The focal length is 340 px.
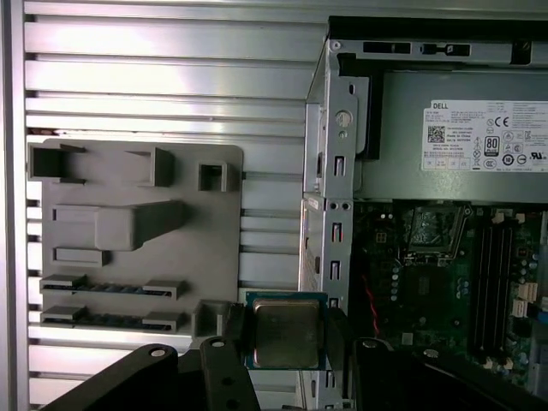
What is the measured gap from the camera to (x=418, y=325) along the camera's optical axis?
1.174 feet

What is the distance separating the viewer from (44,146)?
32.8 centimetres

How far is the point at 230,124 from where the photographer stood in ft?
1.191

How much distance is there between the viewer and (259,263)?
372 millimetres

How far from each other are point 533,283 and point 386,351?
331mm

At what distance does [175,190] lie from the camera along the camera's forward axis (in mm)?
365

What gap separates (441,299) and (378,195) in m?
0.211

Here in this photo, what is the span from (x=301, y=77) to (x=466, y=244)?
245mm

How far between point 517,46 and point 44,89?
0.429m

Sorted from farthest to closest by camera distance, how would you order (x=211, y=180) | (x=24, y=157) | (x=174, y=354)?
(x=24, y=157)
(x=211, y=180)
(x=174, y=354)

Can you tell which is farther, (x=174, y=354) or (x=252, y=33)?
(x=252, y=33)

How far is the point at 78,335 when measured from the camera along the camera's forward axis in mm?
386

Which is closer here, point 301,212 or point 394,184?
point 394,184

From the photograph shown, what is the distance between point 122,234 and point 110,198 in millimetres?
160

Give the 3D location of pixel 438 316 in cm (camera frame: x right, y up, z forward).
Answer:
(17.6, -11.1, 35.7)

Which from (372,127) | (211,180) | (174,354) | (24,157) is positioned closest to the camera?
(174,354)

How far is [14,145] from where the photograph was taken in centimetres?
37.2

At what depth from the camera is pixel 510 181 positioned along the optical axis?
0.206m

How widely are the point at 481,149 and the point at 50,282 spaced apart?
40.3cm

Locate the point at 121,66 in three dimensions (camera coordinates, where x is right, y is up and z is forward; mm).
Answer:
(-163, 157, 362)

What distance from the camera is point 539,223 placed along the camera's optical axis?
0.348 m

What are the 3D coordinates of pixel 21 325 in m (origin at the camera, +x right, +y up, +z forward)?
(-0.289, -0.131, 0.387)

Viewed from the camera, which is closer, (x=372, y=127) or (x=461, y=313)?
(x=372, y=127)
